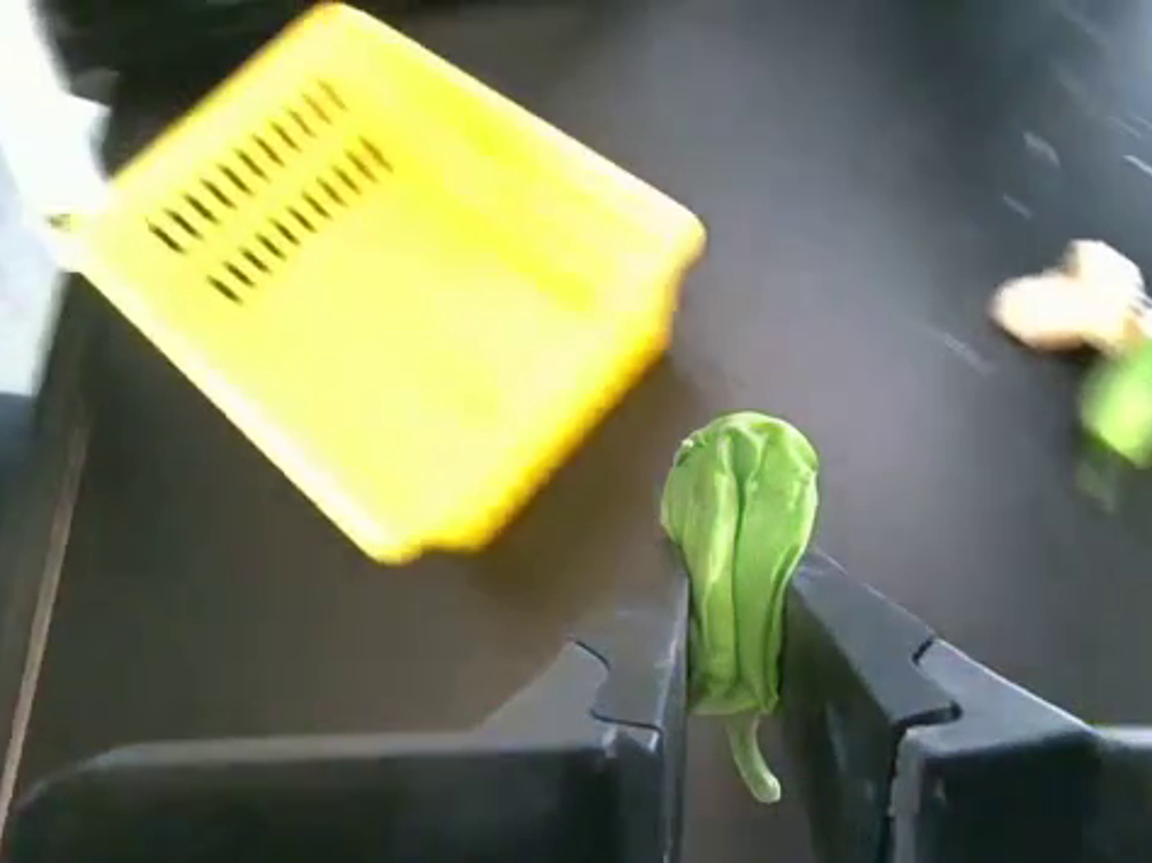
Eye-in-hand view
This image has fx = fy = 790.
Suppose I mirror this picture across its vertical axis. Would the yellow basket @ (373,307) then appear on the left or right?
Right
Left or right: which direction should I push the yellow basket @ (373,307) to widen its gap from the photo's centre line?
Left
